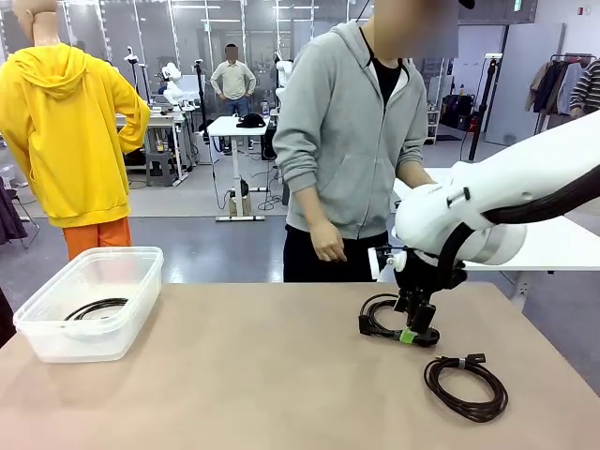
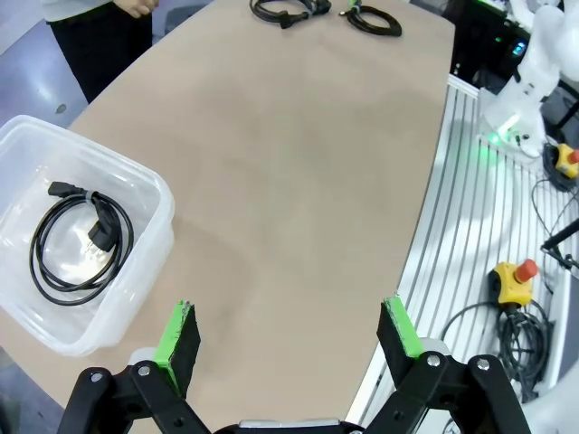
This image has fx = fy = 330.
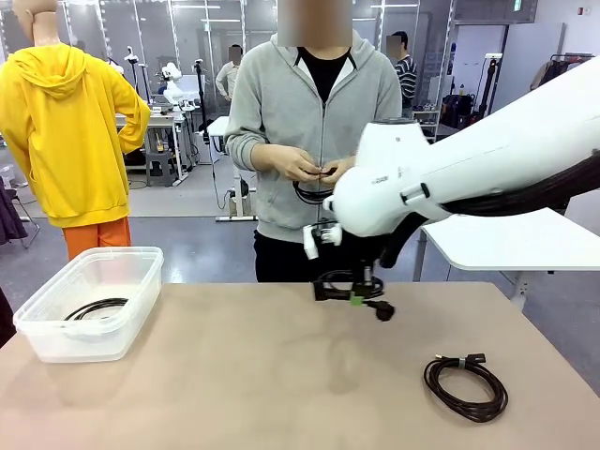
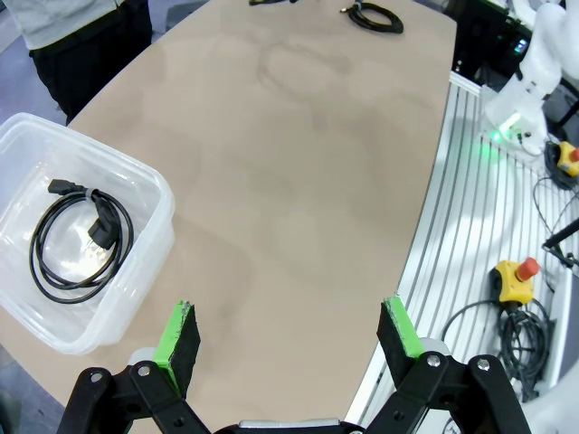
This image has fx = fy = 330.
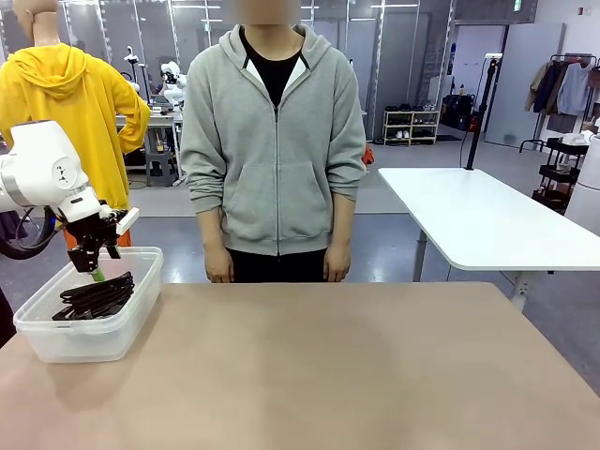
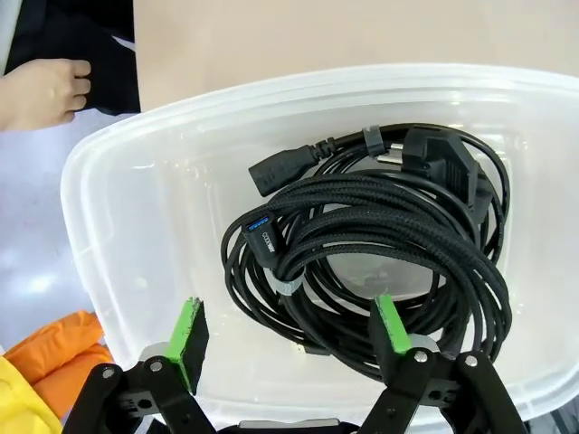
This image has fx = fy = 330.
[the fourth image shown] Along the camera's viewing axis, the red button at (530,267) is 483mm out.
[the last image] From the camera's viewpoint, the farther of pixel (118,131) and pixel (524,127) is pixel (524,127).
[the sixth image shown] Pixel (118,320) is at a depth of 185mm.
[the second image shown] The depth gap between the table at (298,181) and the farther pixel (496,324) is 79mm.
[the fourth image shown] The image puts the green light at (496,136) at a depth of 736mm.
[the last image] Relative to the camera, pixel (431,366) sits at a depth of 90mm.
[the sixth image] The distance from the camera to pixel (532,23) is 176mm.
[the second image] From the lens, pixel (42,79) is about 1721mm away.
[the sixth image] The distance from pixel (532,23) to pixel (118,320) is 383mm.
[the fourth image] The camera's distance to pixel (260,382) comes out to 346mm.
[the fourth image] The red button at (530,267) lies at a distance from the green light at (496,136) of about 420mm.
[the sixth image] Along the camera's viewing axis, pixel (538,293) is 234mm out.
